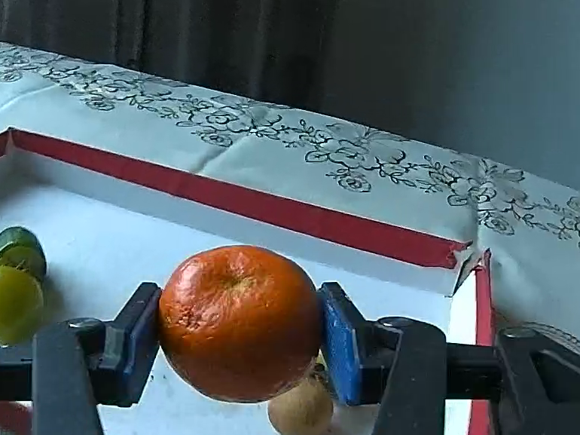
Prompt: With respect to the camera, is the orange located at [242, 330] moved farther or closer when it's brought to the small beige round fruit located at [300, 415]?
Options: farther | closer
Response: farther

Prompt: Is the width of the orange located at [242, 330] shorter than 3 in?
Options: No | Yes
Response: Yes

